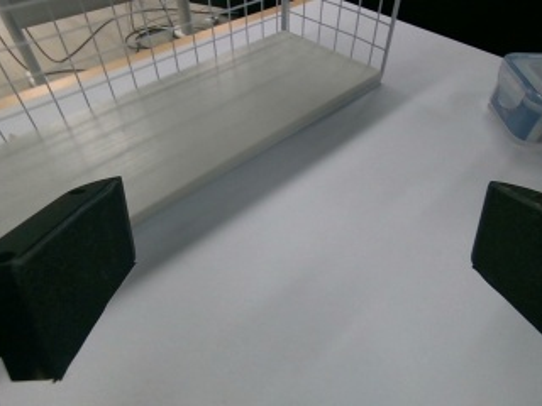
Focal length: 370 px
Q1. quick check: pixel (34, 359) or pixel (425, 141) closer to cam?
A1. Pixel (34, 359)

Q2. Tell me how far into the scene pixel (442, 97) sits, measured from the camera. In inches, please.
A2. 15.5 in

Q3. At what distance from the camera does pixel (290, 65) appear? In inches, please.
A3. 16.2 in

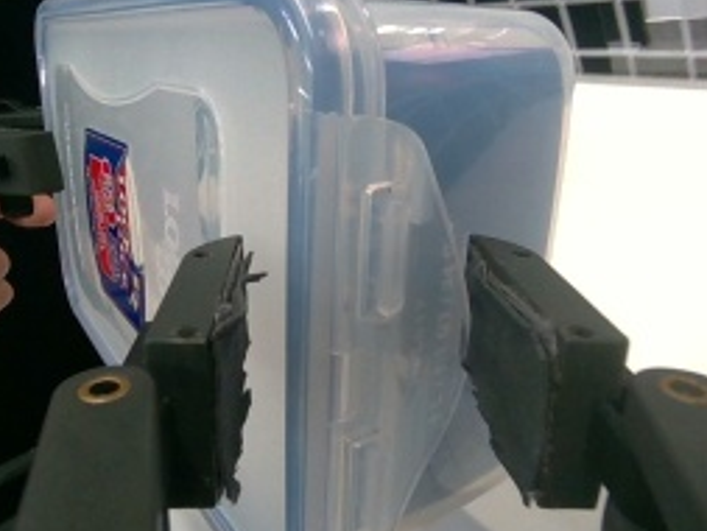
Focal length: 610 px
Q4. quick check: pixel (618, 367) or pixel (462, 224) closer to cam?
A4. Pixel (618, 367)

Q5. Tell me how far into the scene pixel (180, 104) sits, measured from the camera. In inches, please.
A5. 6.1 in

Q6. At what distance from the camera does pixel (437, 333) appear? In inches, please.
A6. 4.7 in

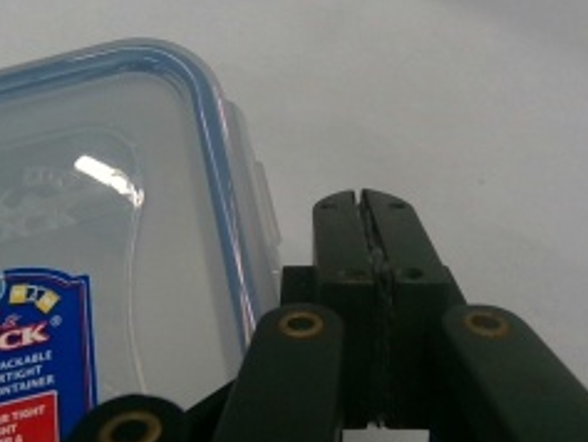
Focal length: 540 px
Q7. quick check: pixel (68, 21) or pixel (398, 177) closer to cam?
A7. Pixel (398, 177)

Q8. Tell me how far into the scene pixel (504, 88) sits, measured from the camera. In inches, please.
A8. 6.3 in

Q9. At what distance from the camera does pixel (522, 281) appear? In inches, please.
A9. 5.4 in

